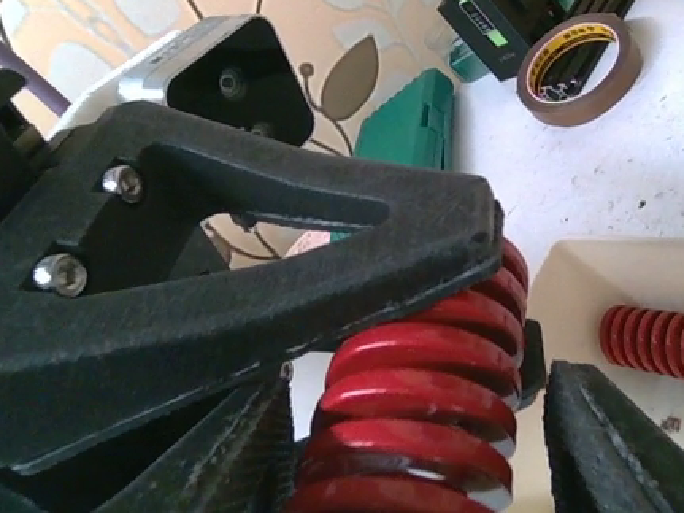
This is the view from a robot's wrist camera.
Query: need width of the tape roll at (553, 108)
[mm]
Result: 97 mm
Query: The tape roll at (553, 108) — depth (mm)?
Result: 485 mm
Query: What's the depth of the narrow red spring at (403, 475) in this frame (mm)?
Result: 76 mm
